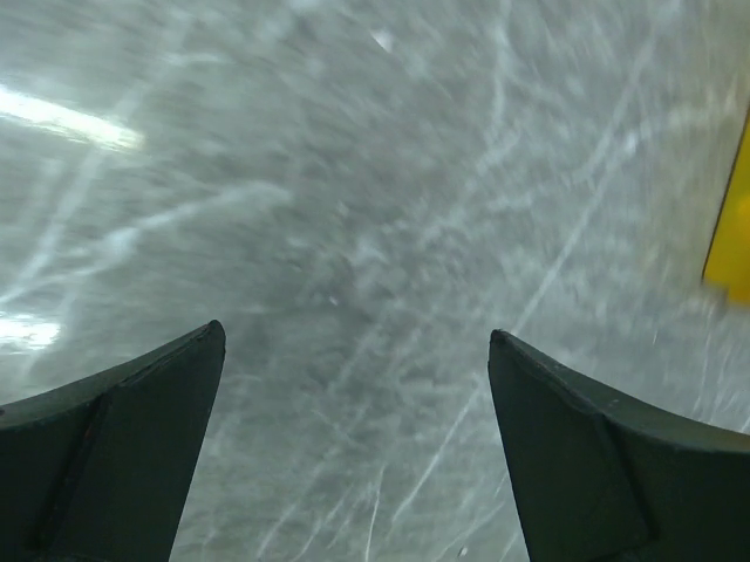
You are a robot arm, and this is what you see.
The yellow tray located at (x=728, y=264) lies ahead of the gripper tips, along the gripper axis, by 0.209 m.
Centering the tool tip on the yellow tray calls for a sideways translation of 0.337 m right.
